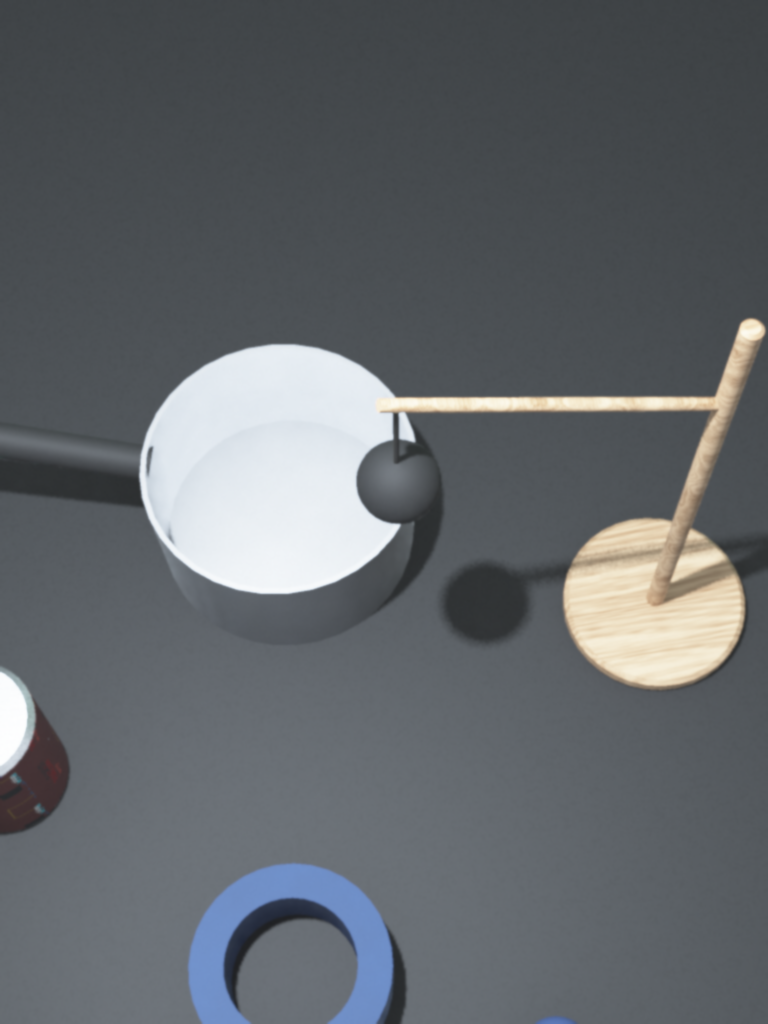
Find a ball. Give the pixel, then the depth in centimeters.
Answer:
(398,482), 80.2 centimeters

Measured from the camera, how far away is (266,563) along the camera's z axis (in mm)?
1079

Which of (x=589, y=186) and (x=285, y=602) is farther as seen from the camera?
(x=589, y=186)

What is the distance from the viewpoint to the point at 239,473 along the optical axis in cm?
110.7

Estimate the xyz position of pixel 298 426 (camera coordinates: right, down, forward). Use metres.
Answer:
(-0.058, -0.058, 1.121)

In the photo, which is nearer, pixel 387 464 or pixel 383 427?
pixel 387 464

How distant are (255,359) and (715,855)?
0.42 m

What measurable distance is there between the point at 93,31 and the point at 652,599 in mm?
626

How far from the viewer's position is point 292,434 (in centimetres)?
111.9

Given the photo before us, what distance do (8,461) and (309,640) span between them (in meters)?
0.25

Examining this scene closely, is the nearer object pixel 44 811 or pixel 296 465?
pixel 44 811

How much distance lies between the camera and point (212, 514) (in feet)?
3.59

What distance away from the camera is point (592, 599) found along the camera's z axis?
1054mm

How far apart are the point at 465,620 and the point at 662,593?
0.13 meters

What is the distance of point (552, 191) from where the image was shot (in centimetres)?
120.5

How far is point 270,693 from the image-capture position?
3.429 ft

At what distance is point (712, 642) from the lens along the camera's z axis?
1.04 metres

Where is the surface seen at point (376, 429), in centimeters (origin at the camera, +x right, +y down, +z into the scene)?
(-0.5, -5.4, 108.3)
